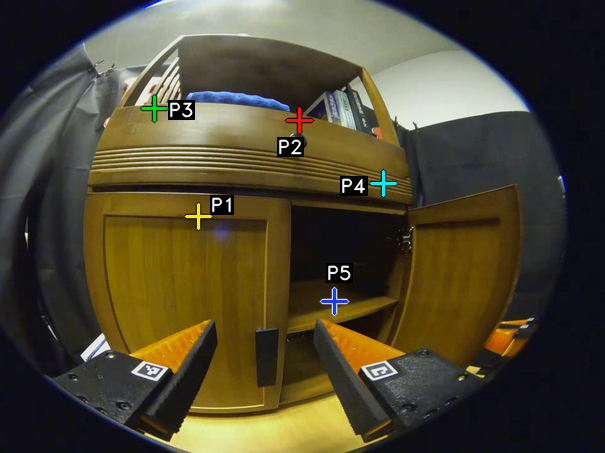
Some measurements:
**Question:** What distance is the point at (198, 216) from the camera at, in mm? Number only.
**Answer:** 218

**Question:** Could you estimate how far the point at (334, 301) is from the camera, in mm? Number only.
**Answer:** 391

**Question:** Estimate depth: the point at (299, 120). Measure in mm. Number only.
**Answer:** 278

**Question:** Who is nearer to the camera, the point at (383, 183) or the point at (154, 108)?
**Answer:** point at (154, 108)

